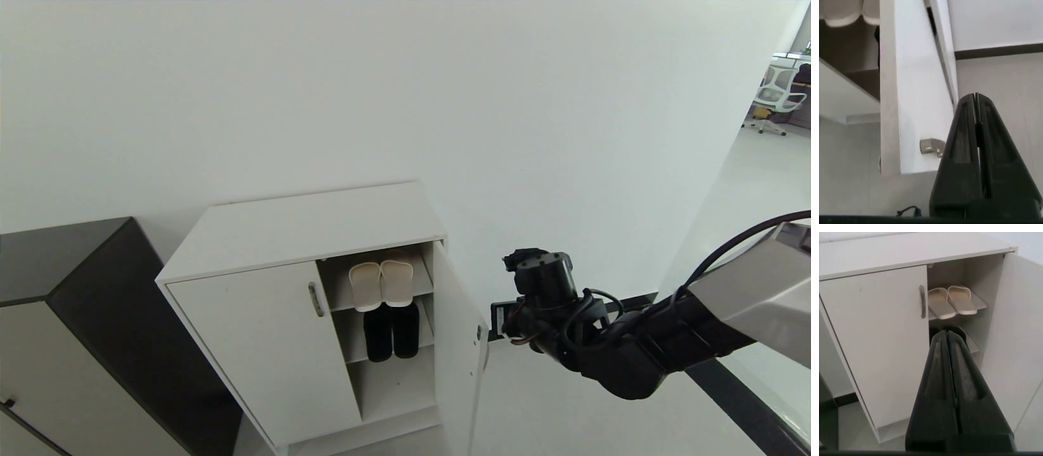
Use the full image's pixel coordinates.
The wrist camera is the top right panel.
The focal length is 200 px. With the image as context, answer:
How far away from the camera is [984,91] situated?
3.376ft

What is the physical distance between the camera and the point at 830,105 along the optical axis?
87.7 cm

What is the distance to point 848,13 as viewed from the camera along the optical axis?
467 millimetres

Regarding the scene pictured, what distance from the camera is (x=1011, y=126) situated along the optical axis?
3.185ft

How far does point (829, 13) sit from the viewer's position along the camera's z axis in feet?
1.553

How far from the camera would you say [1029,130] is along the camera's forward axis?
94.8 cm

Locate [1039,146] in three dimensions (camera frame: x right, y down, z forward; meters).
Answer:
(0.521, 0.167, 0.919)

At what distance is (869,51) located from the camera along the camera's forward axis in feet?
2.452

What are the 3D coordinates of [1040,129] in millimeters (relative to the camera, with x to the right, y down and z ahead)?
(536, 87, 933)

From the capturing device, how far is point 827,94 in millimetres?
764

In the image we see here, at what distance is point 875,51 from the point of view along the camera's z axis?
75.0 centimetres
